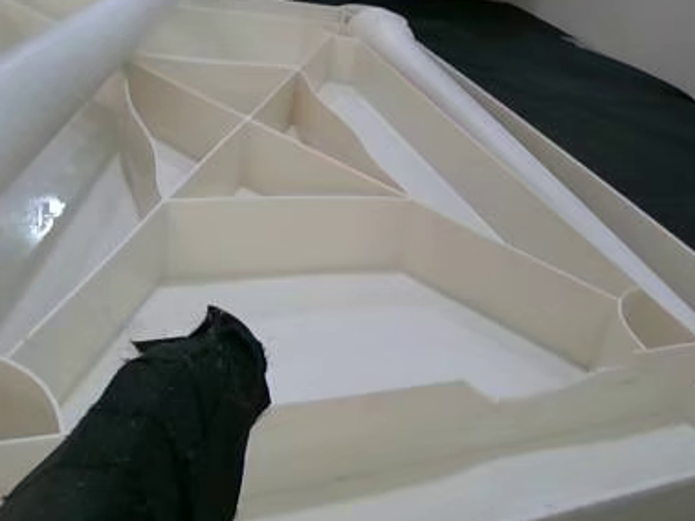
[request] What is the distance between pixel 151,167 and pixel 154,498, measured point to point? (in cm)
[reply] approx. 24.7 centimeters
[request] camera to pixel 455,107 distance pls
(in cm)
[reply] approx. 41.1 centimeters
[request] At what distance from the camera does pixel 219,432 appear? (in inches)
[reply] approx. 3.4 inches
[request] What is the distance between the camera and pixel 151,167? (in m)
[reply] approx. 0.303 meters
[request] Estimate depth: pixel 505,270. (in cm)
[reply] approx. 27.5 centimeters
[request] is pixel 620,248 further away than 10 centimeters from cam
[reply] yes
